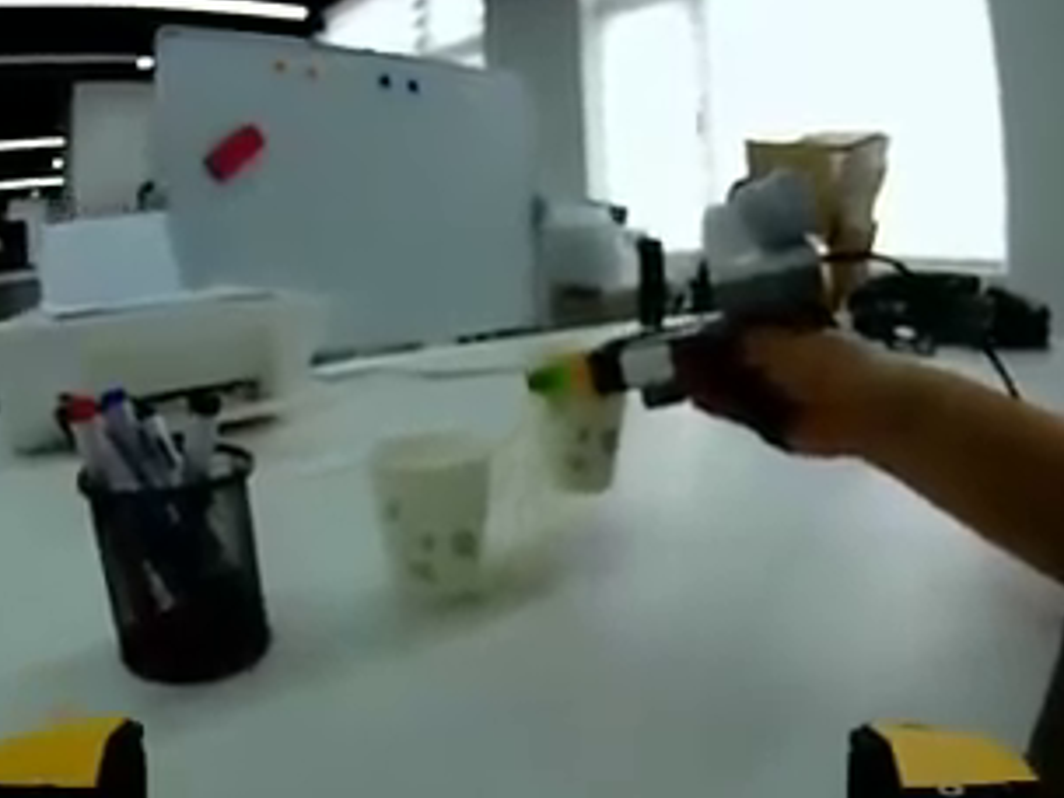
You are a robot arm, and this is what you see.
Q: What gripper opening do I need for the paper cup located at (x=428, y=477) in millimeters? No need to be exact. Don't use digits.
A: Fifty-six millimetres
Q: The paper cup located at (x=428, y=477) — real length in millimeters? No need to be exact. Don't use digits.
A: Ninety-five millimetres
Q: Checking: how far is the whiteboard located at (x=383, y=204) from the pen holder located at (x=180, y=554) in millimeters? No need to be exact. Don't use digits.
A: One thousand one hundred ninety-five millimetres
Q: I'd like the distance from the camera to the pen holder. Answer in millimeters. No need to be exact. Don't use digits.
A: Three hundred six millimetres
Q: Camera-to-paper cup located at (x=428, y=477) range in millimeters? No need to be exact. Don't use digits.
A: Three hundred seventy-five millimetres
